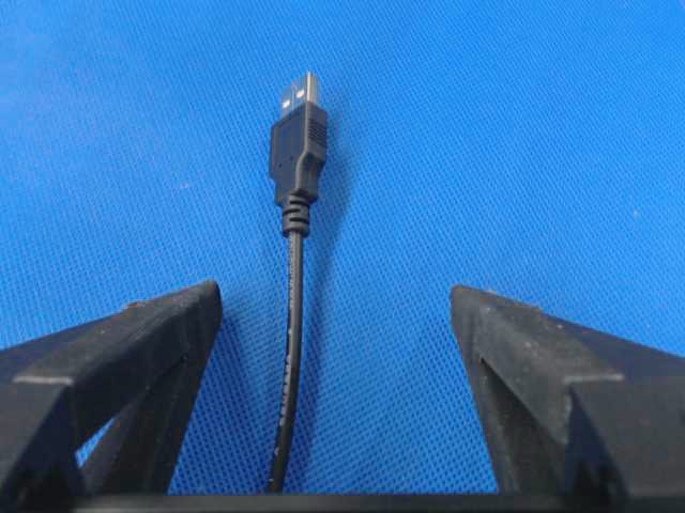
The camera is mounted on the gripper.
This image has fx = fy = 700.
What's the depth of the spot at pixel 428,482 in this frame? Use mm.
152 mm
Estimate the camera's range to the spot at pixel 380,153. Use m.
0.187 m
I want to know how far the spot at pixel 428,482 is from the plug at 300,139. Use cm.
8.5 cm
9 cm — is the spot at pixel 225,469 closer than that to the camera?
no
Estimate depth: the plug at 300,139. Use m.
0.170 m
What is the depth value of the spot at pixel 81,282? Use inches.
6.5 in
